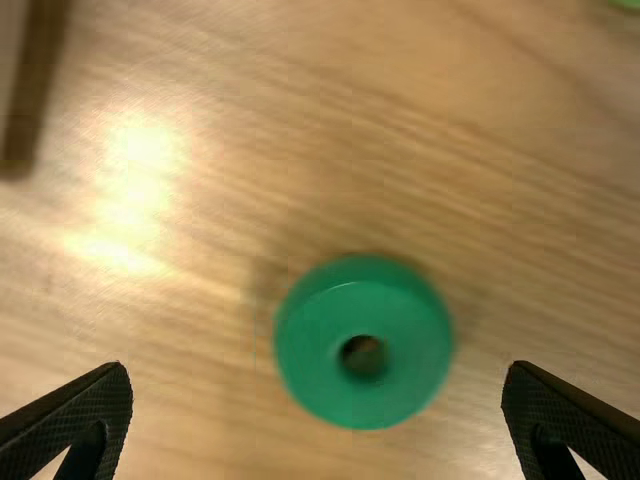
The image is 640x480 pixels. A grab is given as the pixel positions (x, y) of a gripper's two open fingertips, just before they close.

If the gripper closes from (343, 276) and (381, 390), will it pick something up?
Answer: No

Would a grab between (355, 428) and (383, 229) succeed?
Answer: Yes

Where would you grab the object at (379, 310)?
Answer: [[250, 349], [478, 320]]

